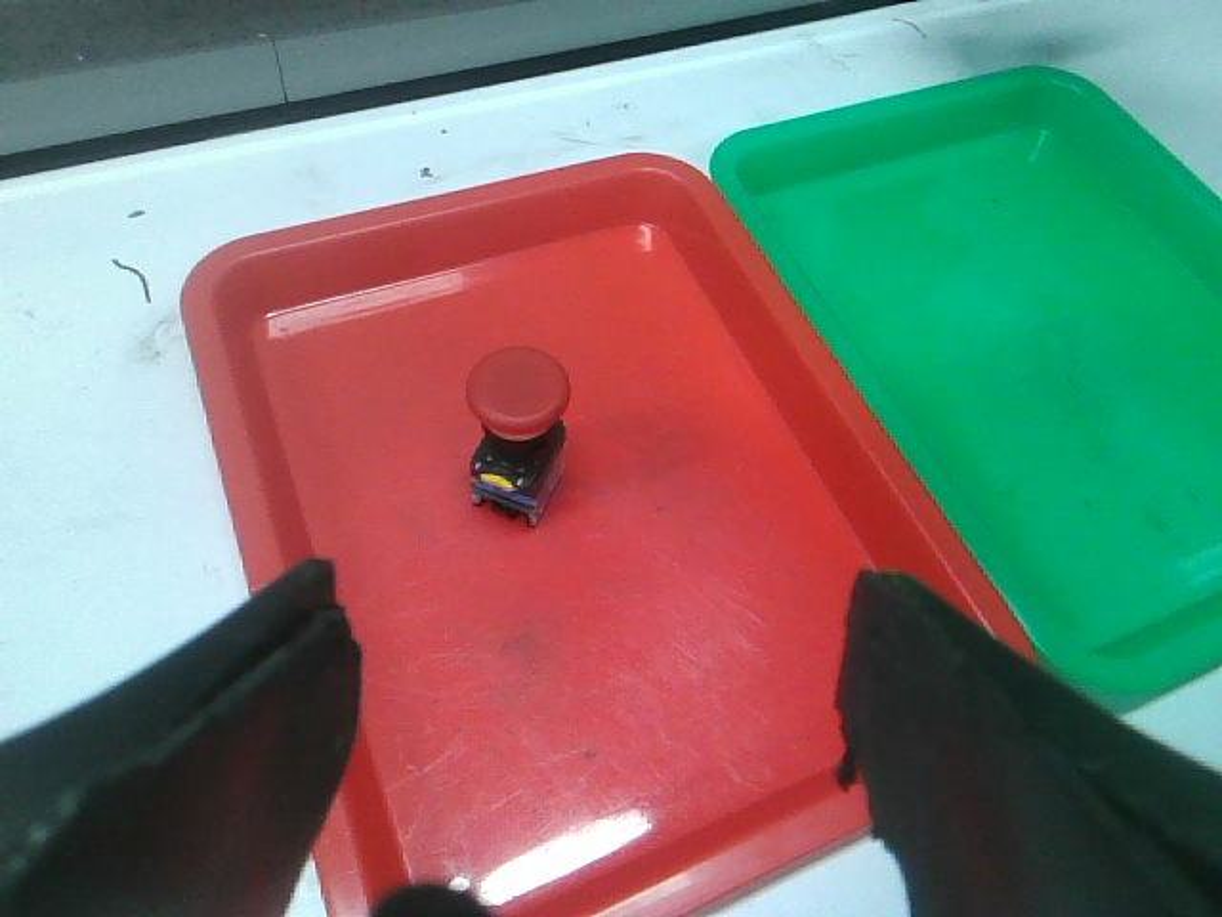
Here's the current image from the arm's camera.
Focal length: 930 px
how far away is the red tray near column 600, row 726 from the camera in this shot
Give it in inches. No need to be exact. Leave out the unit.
14
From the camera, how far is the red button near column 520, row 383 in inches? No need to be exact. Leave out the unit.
13
